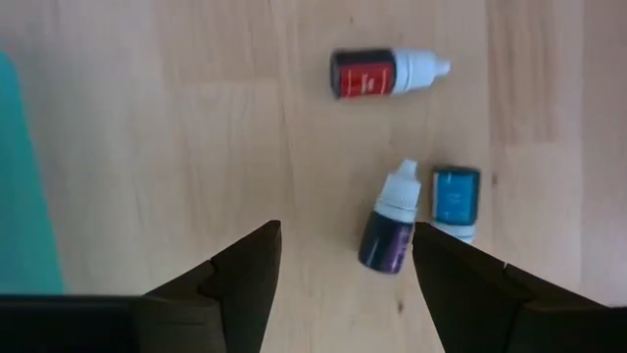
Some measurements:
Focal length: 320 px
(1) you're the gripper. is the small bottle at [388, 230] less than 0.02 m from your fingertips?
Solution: No
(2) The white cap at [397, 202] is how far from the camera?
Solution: 0.137 m
